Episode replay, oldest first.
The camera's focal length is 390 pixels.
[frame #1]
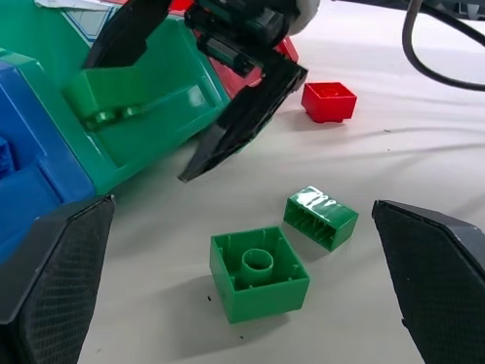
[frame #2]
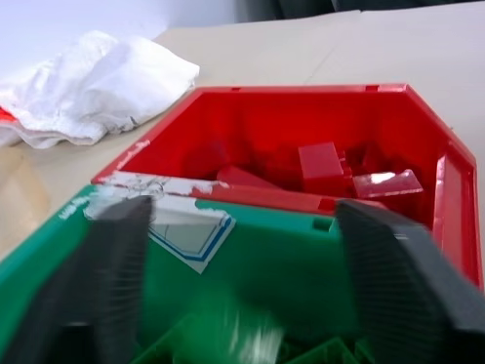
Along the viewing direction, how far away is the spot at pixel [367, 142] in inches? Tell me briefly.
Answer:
Somewhere near 9.7 in.
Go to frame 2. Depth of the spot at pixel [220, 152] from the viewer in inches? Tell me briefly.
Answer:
It's roughly 11.0 in from the lens.
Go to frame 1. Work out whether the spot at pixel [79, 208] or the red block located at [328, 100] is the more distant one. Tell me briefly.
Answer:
The red block located at [328, 100] is the farther one.
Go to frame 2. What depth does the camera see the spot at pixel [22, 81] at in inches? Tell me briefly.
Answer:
Close to 20.8 in.
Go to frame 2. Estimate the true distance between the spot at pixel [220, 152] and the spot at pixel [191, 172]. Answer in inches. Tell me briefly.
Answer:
That's roughly 1.1 in.
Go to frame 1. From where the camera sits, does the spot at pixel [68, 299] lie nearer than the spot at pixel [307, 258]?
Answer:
Yes.
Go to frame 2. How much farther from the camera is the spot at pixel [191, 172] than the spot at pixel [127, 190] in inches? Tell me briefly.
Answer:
by 2.8 in
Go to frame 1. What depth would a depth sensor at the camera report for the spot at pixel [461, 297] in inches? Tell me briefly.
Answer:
Roughly 2.8 in.
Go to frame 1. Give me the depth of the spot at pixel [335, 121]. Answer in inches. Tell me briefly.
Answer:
Its depth is about 12.4 in.
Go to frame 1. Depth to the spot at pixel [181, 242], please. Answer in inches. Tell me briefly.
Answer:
Roughly 7.5 in.
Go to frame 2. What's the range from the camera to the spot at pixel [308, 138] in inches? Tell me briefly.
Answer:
It's 10.4 in away.
